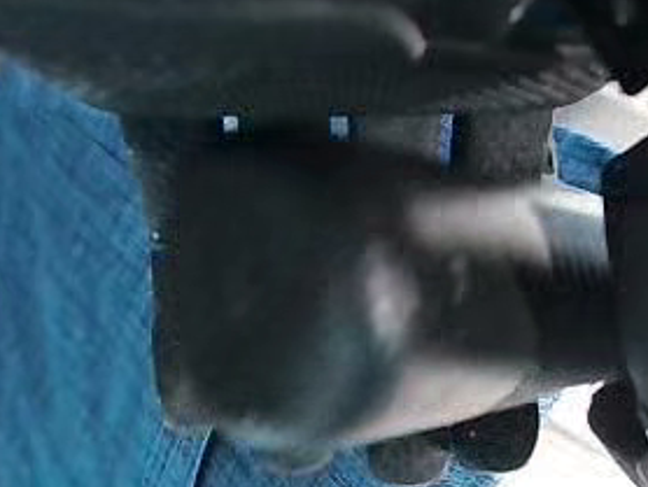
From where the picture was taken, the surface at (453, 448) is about 0.126 m away.
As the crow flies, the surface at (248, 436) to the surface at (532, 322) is 0.037 m.
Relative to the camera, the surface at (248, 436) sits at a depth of 0.073 m.
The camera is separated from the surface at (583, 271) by 0.090 m.
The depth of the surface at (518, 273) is 0.083 m.
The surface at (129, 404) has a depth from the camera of 0.306 m.
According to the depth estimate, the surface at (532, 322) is 0.084 m from the camera.
